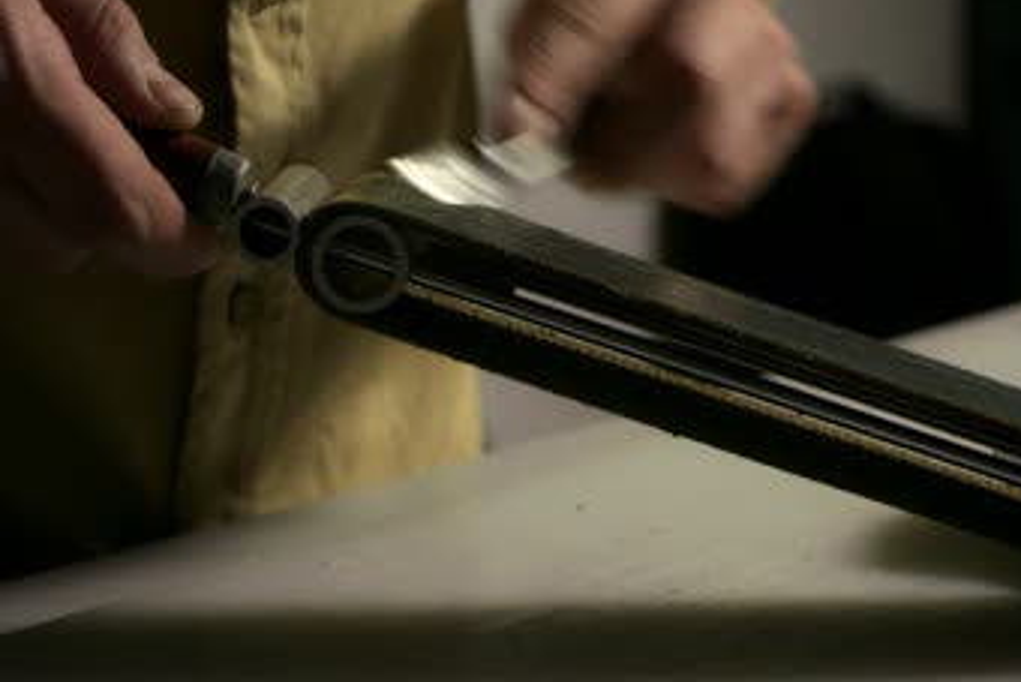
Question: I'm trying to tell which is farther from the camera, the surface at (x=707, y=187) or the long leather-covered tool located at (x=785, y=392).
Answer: the surface at (x=707, y=187)

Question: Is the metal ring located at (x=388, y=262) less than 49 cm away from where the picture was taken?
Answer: nope

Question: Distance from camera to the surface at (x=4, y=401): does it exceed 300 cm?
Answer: nope

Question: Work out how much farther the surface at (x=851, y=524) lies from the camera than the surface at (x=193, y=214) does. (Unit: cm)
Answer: 12.9 cm

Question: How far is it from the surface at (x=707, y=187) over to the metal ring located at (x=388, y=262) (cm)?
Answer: 20.9 cm

